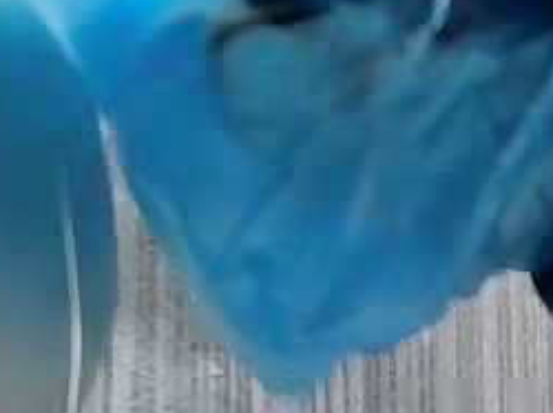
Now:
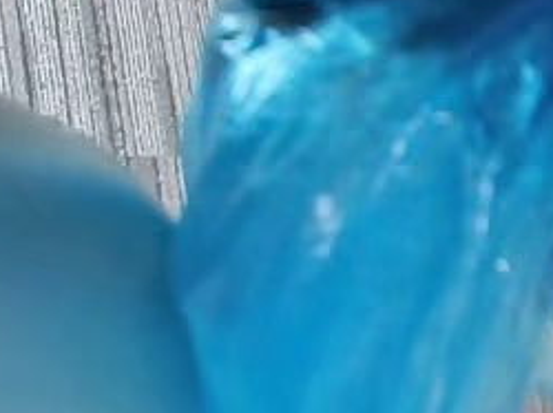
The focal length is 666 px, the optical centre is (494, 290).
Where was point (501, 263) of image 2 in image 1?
moved
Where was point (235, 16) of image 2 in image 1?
moved
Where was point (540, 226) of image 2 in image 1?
moved
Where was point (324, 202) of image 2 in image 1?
moved
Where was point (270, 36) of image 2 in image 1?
moved
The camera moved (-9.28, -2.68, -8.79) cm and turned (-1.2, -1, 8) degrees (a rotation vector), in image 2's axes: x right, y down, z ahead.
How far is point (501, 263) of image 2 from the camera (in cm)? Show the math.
In image 1: it moved, so can't triangulate
Depth by eye ≈ 8.3 cm
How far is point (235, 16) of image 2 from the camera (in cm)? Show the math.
In image 1: it moved, so can't triangulate
Depth by eye ≈ 8.7 cm
